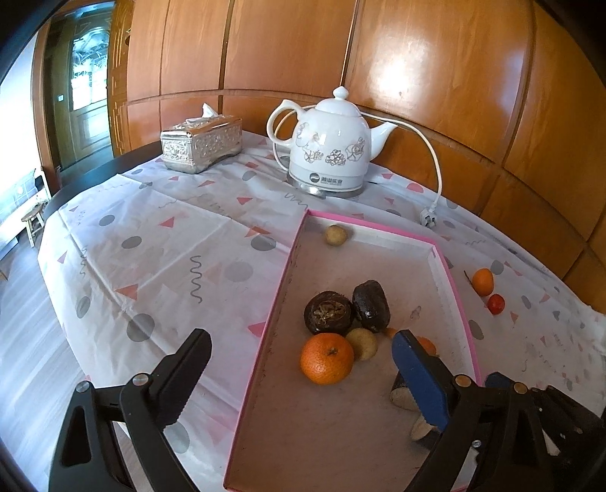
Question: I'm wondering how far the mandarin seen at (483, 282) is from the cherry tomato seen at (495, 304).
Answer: 3.7 cm

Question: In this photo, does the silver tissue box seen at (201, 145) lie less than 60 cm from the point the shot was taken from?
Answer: yes

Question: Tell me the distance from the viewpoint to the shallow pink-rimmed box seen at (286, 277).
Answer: 21.2 cm

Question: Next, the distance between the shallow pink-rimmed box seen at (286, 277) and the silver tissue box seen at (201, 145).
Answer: 36.1 cm

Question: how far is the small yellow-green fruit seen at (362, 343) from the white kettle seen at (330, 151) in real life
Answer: 29.5 cm

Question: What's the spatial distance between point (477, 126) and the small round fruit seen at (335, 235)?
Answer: 41.0 cm

